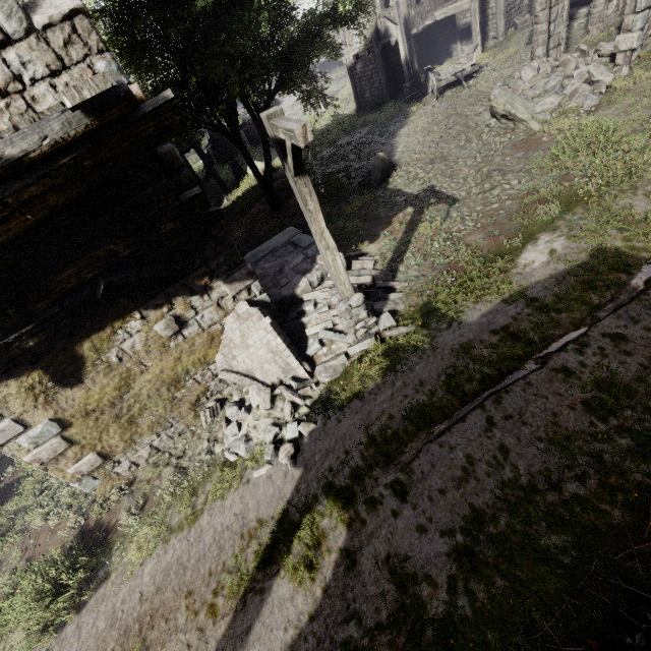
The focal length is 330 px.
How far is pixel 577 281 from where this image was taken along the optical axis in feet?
19.8

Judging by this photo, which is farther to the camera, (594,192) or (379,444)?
(594,192)

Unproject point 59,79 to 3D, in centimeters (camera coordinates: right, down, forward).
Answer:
(-368, -340, 451)

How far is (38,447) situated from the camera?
655 centimetres

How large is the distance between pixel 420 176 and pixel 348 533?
36.3 feet

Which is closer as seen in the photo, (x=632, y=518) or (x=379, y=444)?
(x=632, y=518)

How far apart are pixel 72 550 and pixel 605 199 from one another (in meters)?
13.6

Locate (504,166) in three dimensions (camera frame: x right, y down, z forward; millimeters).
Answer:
(5262, -4692, 9594)

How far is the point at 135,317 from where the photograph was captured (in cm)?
638

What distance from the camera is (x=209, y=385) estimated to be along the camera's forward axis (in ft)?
25.9

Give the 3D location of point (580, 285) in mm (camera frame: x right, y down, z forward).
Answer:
(4682, -738, 5980)

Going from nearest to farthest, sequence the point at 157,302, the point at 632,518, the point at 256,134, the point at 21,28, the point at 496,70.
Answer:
the point at 632,518, the point at 21,28, the point at 157,302, the point at 496,70, the point at 256,134

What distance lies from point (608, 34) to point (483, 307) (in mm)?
13533

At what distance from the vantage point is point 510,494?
173 inches

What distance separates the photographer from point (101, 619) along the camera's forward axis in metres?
5.78

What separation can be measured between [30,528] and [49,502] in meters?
0.65

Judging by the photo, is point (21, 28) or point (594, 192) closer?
point (21, 28)

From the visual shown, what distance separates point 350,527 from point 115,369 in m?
5.40

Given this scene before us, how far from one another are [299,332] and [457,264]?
4.15 metres

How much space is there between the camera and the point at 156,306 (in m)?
6.48

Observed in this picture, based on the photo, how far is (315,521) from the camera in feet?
17.2

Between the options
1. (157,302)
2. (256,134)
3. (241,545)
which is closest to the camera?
(241,545)

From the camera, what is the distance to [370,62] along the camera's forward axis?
2089cm
